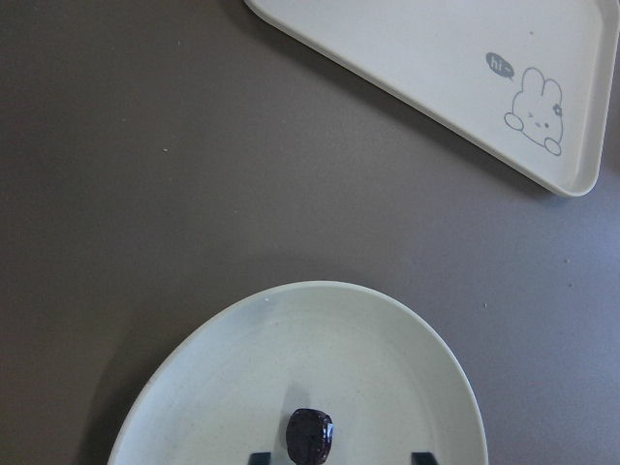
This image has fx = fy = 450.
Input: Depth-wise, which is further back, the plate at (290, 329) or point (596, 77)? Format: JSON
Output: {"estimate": "point (596, 77)"}
